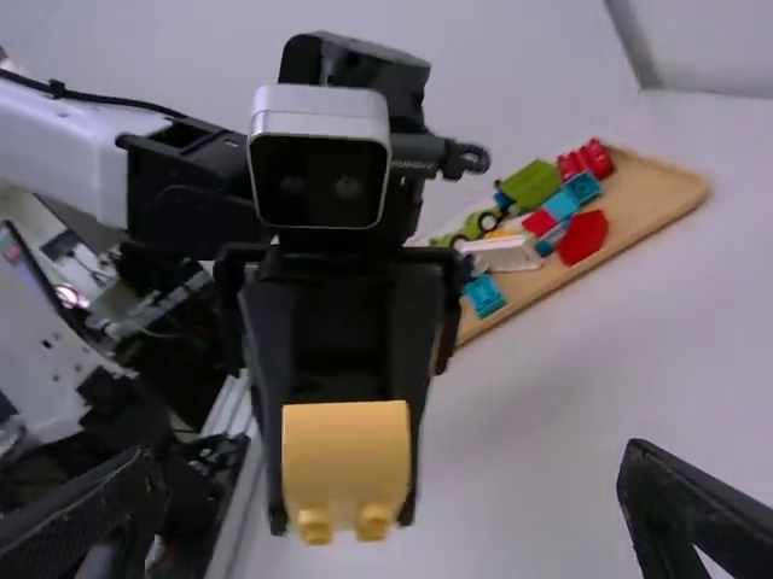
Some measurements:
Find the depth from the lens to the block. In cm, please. 11.7 cm
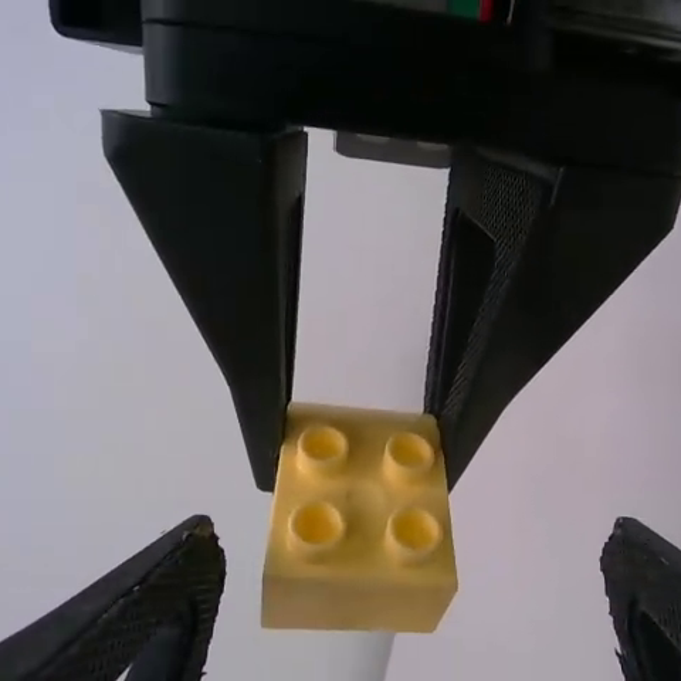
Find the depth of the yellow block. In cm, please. 9.2 cm
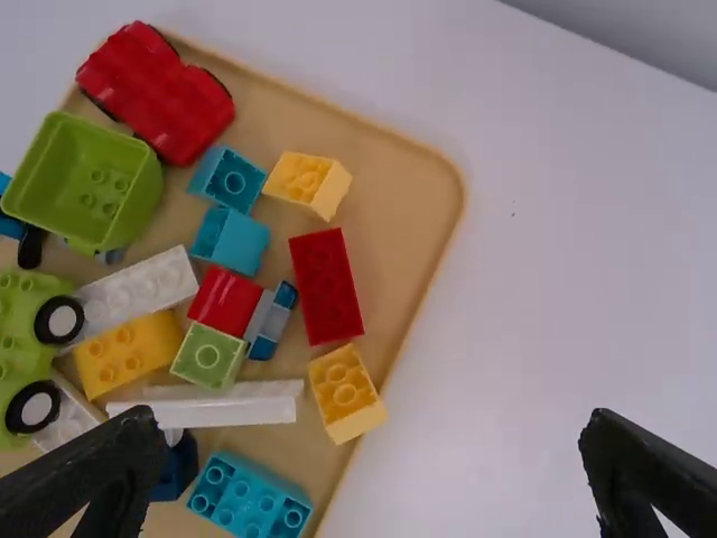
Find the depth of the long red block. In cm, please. 25.5 cm
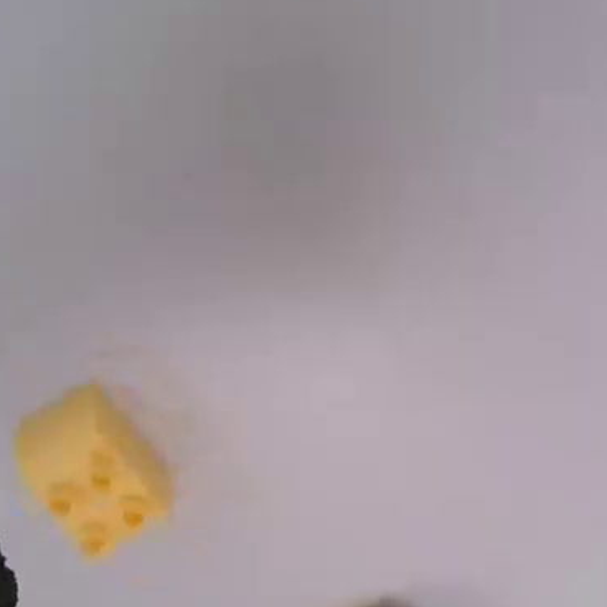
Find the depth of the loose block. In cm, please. 19.9 cm
